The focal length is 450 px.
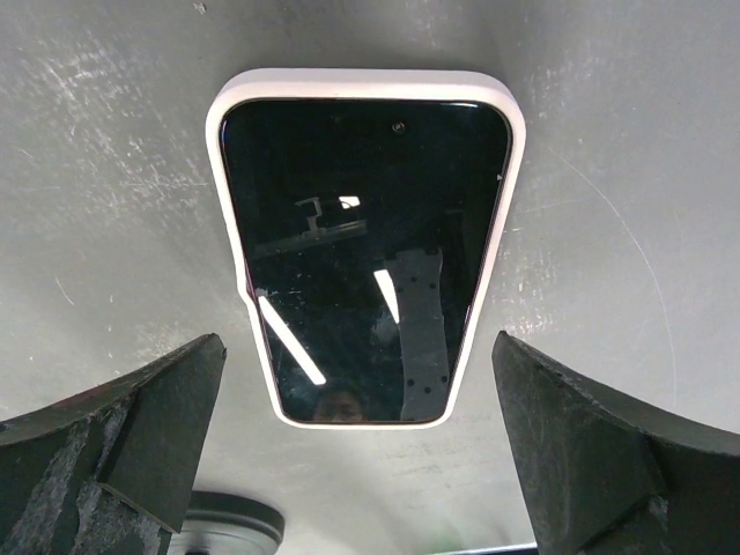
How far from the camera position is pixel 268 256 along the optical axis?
0.430ft

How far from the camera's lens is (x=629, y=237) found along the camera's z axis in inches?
5.65

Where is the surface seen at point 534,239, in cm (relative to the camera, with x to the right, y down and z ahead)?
(5.2, -1.3, 14.3)

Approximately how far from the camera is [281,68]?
10.4 centimetres

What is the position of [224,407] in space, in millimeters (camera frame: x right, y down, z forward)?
(-68, 59, 211)

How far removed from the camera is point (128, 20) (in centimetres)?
9.7

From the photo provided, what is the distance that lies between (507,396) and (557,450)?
0.116 feet

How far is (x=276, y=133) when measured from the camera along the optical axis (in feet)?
0.35

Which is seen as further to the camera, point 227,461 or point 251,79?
point 227,461

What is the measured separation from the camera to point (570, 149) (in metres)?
0.12

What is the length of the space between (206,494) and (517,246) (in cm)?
24.8

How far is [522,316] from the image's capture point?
0.17 meters

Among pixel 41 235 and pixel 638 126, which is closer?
pixel 638 126

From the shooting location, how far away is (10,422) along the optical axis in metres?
0.08

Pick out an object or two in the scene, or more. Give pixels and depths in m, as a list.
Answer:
- phone (364, 248): 0.130 m

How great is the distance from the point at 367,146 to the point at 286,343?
0.263ft

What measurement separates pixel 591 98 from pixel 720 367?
0.511 ft

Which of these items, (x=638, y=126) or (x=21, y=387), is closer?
(x=638, y=126)
